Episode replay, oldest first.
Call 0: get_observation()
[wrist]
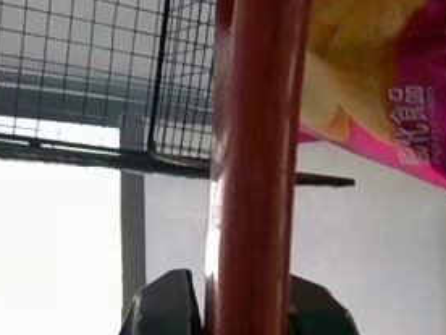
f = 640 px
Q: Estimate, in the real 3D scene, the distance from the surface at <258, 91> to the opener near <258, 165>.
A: 0.007 meters
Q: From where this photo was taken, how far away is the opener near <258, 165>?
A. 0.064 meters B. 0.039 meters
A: A
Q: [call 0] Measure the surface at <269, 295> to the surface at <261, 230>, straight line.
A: 0.007 meters
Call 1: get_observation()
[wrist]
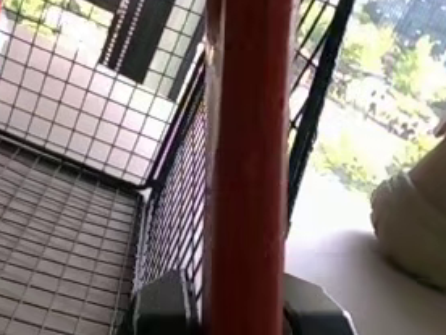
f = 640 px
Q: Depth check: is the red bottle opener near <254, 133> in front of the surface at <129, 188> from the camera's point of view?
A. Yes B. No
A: A
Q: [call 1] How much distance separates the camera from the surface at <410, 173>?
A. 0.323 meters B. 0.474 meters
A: B
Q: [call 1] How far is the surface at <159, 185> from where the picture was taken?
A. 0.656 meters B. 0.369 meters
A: B
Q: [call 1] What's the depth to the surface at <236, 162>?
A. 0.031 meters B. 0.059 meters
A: B
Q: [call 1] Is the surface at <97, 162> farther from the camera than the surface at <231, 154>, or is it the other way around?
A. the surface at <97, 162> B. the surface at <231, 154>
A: A
